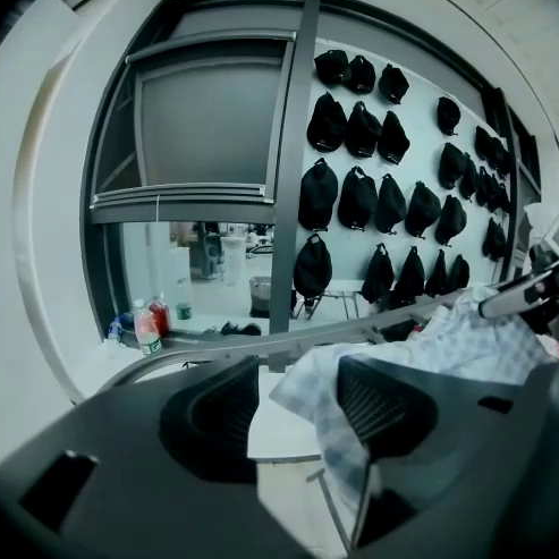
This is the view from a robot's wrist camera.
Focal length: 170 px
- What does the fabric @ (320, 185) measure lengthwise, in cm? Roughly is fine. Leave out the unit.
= 26
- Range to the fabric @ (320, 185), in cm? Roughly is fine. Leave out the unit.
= 53
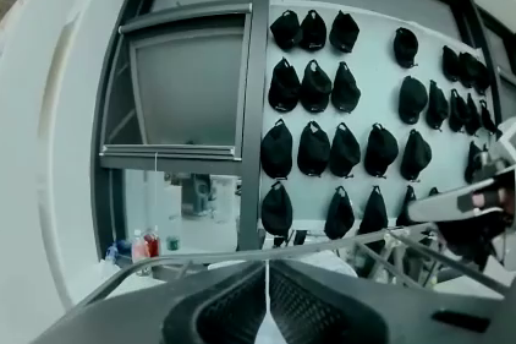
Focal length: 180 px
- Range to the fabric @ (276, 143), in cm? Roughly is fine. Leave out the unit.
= 77
